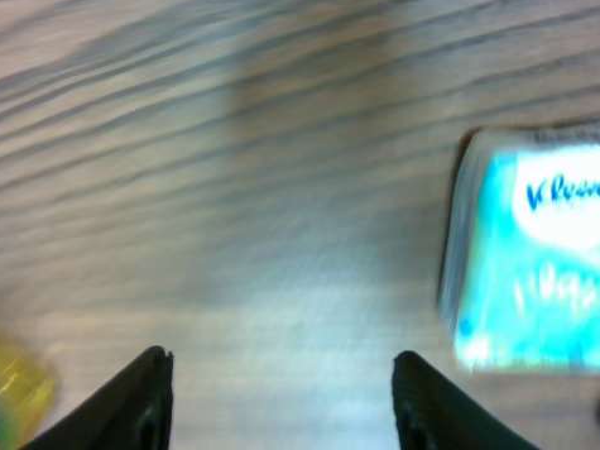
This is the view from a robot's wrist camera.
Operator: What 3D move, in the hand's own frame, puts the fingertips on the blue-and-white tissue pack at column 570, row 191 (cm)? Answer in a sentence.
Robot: Along the gripper's own axes, the blue-and-white tissue pack at column 570, row 191 is offset from the fingertips by 7.1 cm to the right, 3.5 cm up and 2.7 cm forward.
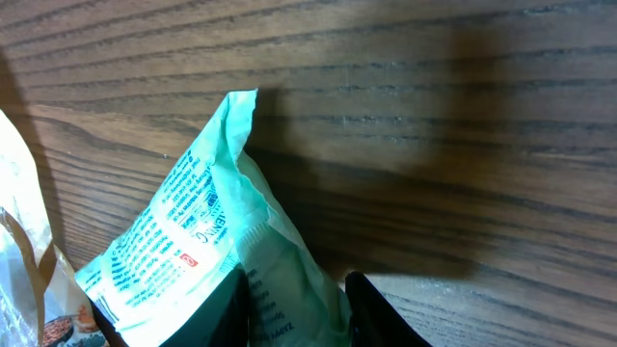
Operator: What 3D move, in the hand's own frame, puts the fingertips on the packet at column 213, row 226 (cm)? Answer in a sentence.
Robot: Along the gripper's own axes, the packet at column 213, row 226 is offset from the fingertips by 2.7 cm to the left, 1.8 cm up and 0.6 cm forward.
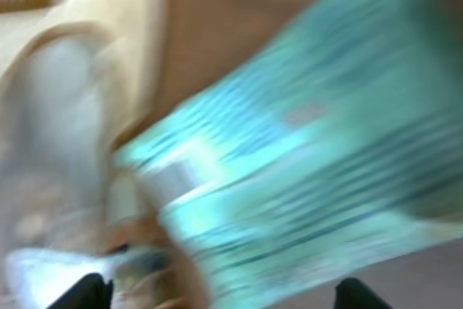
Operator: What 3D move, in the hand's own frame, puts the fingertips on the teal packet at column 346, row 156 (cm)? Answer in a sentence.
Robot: Along the gripper's own axes, the teal packet at column 346, row 156 is offset from the fingertips by 3.7 cm to the right, 0.3 cm up and 6.0 cm forward.
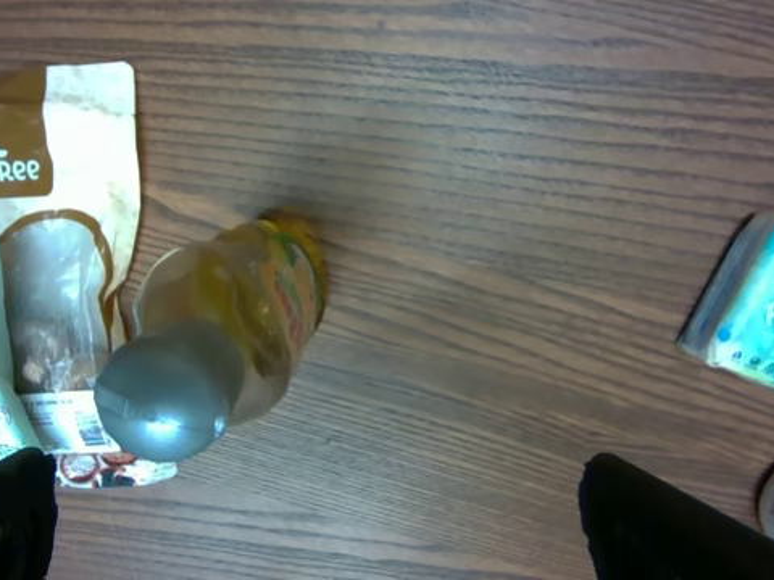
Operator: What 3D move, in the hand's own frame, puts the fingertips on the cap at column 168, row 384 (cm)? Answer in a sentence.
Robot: Along the gripper's own axes, the cap at column 168, row 384 is offset from the fingertips by 3.6 cm to the left, 0.3 cm up and 2.5 cm forward.
